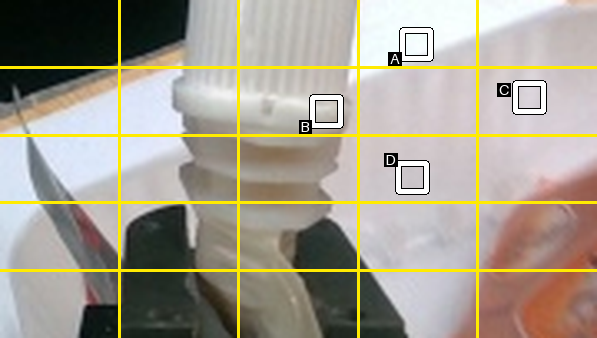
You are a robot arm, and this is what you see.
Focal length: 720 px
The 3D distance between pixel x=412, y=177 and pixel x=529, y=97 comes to 0.053 m.
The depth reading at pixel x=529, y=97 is 0.302 m.
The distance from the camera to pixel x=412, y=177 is 0.302 m.
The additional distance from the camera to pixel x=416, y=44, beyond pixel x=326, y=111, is 0.350 m.
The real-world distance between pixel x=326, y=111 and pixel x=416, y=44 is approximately 0.360 m.
